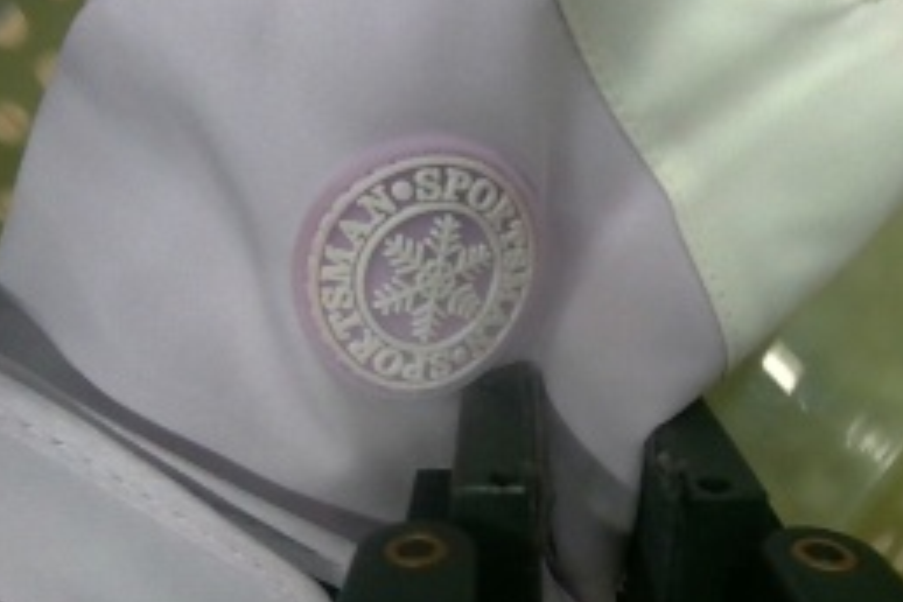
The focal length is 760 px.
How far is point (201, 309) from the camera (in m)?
0.08
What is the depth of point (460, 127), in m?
0.08
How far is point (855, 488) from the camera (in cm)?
16.0
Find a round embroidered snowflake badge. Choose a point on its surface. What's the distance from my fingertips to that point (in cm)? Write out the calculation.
Where the fingertips would meet: pixel (559, 442), depth ≈ 11.2 cm
Round embroidered snowflake badge: pixel (421, 274), depth ≈ 8.4 cm
Forward = object depth - fingertip depth = 8.4 - 11.2 = -2.8 cm
Right of the fingertips ≈ -1.7 cm
Down from the fingertips ≈ -2.0 cm
Straight-line distance = sqrt(forward^2 + right^2 + down^2) = sqrt((-2.8)^2 + (-1.7)^2 + (-2.0)^2) = 3.8 cm
